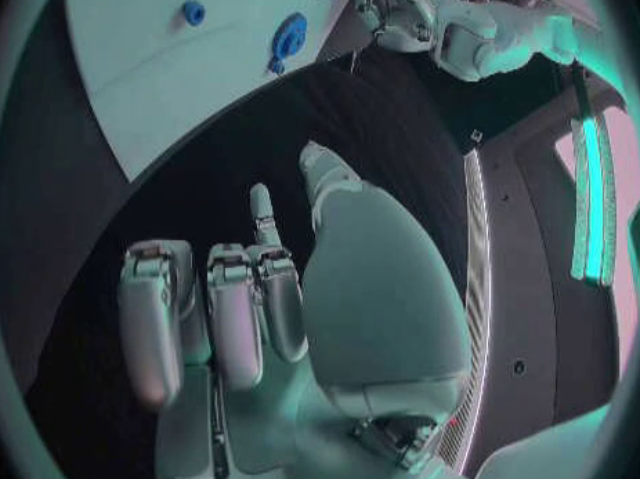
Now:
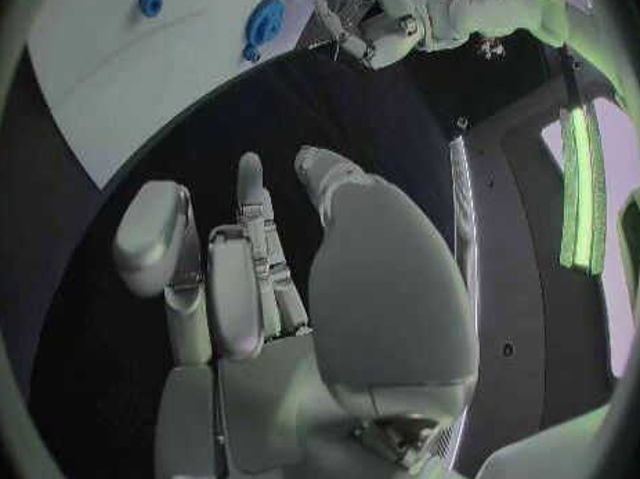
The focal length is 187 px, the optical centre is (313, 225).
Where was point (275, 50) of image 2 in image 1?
[298, 63]
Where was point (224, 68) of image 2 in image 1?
[252, 78]
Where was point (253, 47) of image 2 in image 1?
[278, 60]
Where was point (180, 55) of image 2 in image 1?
[214, 63]
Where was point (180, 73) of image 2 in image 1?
[212, 80]
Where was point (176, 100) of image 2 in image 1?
[207, 105]
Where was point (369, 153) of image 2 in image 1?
[384, 166]
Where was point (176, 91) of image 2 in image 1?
[207, 97]
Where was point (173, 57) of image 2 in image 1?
[208, 64]
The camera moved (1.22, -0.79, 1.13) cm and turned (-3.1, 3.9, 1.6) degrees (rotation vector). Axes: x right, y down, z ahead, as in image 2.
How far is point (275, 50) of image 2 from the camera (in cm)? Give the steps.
Same point in image 1: (298, 63)
Lens distortion: too large to triangulate
Depth ~ 28.8 cm
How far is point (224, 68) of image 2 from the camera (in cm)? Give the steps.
Same point in image 1: (252, 78)
Lens distortion: too large to triangulate
Depth ~ 20.6 cm
